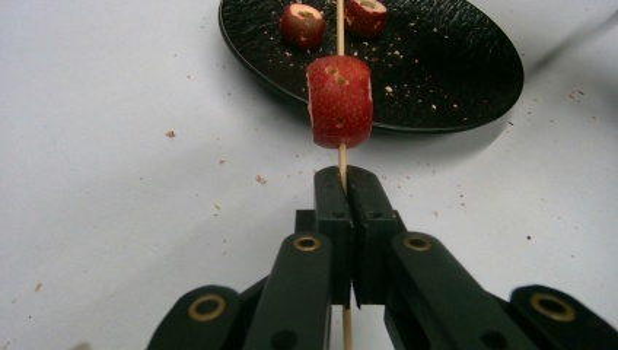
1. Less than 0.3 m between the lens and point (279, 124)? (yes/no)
Yes.
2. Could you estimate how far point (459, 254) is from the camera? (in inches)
5.8 in.
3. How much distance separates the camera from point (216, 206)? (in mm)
144 mm.
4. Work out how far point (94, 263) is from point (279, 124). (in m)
0.108 m.
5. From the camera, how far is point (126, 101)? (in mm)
174 mm.
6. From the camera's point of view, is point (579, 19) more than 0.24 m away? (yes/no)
Yes.
